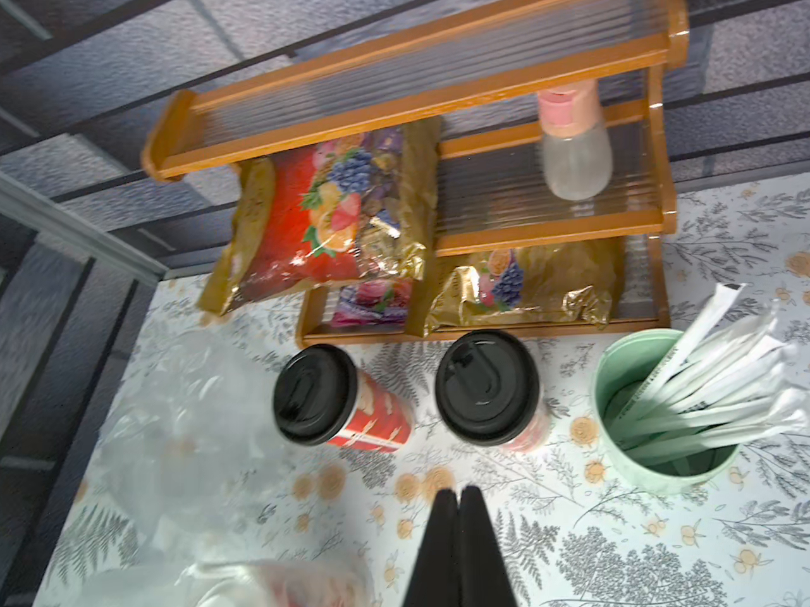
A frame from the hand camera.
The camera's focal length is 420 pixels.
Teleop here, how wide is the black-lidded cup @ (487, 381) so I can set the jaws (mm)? 84 millimetres.
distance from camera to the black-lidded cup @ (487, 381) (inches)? 13.2 inches.
